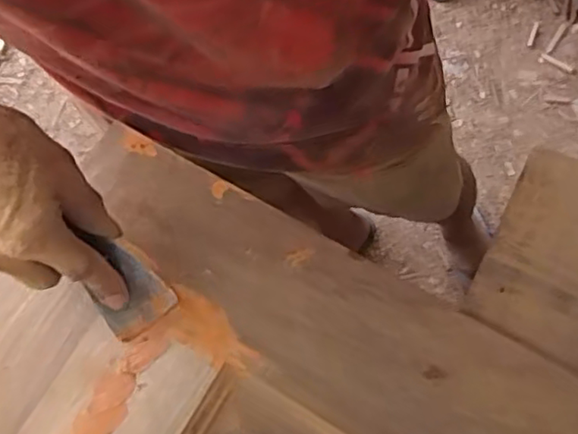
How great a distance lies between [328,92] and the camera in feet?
1.487

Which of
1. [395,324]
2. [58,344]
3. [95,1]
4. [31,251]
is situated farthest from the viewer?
[58,344]

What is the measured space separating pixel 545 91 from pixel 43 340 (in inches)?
46.23

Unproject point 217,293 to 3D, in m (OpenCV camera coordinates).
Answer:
(-0.048, 0.052, 0.439)

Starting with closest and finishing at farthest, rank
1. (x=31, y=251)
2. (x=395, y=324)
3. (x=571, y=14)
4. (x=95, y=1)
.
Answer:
(x=95, y=1)
(x=31, y=251)
(x=395, y=324)
(x=571, y=14)

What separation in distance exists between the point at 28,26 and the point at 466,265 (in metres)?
0.918

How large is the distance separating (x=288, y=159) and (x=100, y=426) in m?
0.249

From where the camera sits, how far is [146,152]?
1.572ft

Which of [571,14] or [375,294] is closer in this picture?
[375,294]

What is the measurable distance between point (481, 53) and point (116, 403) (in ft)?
3.900

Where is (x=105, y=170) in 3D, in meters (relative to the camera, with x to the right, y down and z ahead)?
(-0.137, -0.036, 0.477)

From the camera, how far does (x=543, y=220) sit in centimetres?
45.1

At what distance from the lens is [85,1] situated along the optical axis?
29.6 centimetres

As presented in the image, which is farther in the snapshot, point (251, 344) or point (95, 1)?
point (251, 344)

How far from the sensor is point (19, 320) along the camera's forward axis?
1.499ft

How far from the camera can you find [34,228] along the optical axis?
363 mm

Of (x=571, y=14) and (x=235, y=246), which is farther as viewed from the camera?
(x=571, y=14)

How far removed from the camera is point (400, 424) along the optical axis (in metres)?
0.402

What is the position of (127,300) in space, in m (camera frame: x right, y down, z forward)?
(-0.107, 0.055, 0.434)

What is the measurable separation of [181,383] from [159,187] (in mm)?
142

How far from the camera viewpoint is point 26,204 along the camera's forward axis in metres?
0.357

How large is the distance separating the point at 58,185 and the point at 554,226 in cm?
34.7

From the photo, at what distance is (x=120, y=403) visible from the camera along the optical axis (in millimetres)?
433
